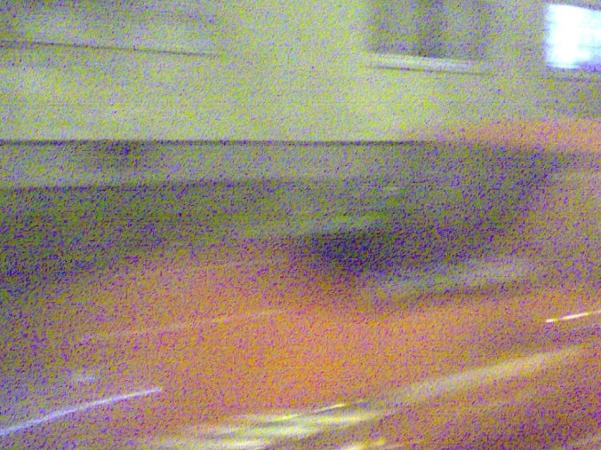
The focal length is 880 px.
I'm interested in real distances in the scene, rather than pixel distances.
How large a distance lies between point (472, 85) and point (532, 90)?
131cm

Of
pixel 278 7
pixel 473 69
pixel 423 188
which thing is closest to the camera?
pixel 423 188

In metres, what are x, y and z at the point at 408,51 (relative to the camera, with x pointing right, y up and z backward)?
(1.72, 2.64, -13.80)

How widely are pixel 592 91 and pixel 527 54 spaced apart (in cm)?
167

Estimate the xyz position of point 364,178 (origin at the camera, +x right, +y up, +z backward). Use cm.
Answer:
(27, 17, -352)

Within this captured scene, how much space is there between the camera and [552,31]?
48.8ft

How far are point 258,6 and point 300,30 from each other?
70cm

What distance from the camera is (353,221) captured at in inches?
137

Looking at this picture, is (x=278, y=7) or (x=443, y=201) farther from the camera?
(x=278, y=7)

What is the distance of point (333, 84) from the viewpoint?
42.6ft

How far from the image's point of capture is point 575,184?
8.65ft

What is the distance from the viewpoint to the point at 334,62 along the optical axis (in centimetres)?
1295

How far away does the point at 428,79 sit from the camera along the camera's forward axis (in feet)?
45.1

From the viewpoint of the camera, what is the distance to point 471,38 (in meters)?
14.7

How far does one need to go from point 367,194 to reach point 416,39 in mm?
11238

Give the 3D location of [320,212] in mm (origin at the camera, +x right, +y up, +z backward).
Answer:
(89, 48, -3465)

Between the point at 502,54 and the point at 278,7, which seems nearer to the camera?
the point at 278,7

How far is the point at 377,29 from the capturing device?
45.1 ft

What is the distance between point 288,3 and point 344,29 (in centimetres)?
97

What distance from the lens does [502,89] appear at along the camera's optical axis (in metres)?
14.5

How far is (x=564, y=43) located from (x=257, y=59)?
465cm

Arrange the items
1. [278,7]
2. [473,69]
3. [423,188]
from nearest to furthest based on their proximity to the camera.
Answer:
[423,188] < [278,7] < [473,69]
